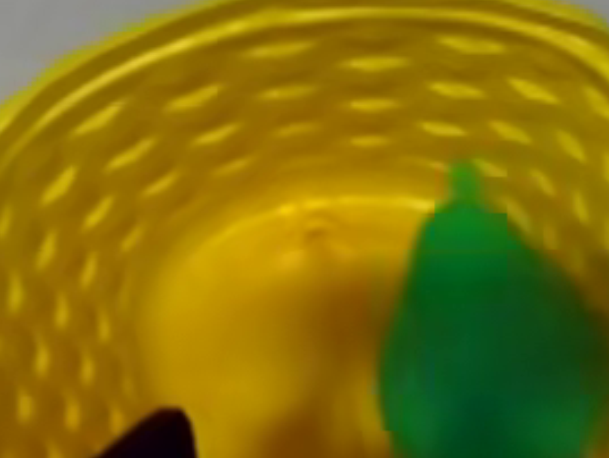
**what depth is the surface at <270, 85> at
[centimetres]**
Around 24.4 centimetres

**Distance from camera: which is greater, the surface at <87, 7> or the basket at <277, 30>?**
The surface at <87, 7>

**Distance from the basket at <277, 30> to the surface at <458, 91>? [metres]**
Around 0.057 metres

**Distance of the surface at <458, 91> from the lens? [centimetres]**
Around 24.3 centimetres

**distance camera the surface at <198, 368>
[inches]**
Around 11.2 inches

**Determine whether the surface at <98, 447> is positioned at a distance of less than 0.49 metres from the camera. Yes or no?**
Yes

